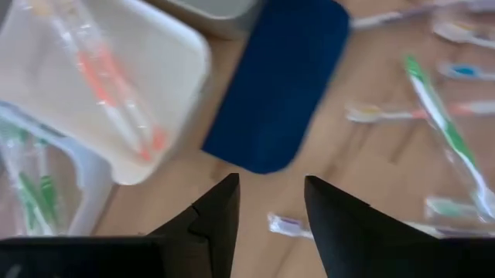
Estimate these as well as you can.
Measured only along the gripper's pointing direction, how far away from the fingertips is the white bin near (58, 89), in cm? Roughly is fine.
17
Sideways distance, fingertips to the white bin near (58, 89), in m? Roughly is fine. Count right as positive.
-0.21
